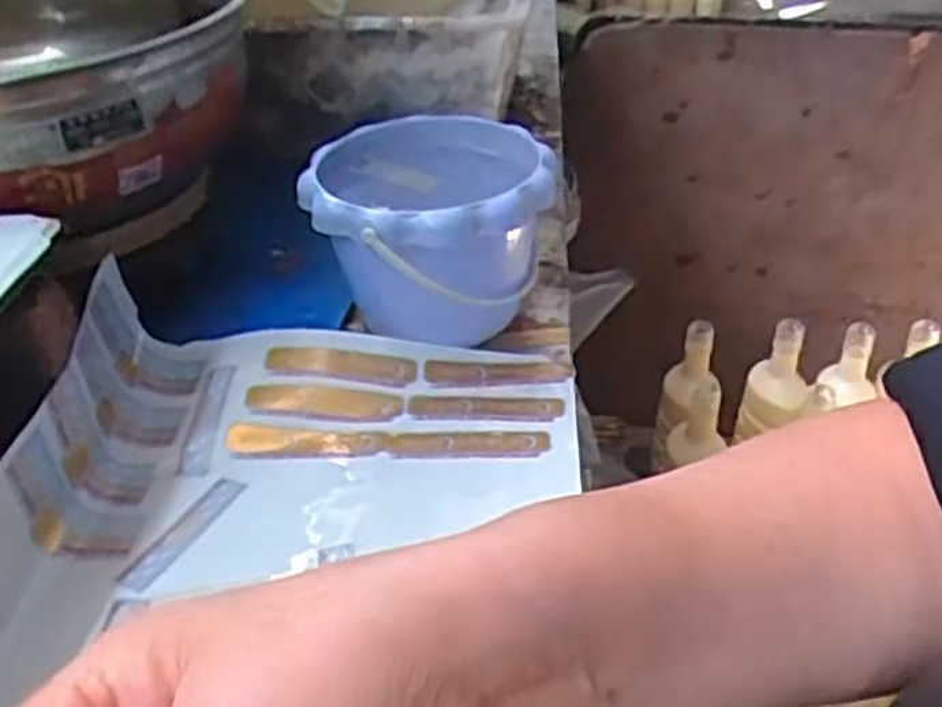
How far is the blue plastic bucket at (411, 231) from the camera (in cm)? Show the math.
Edges: (296, 197), (556, 197)
Actual span: about 16.8 cm
Apparent span = 556 - 296 = 260 px
Focal length: about 960 px
Depth = focal length * actual span / apparent span = 960 * 16.8 / 260 = 62.0 cm
